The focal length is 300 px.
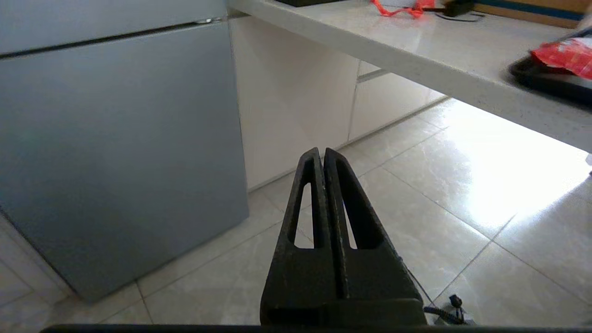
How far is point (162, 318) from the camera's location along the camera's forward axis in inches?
34.88

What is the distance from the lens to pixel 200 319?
893 millimetres

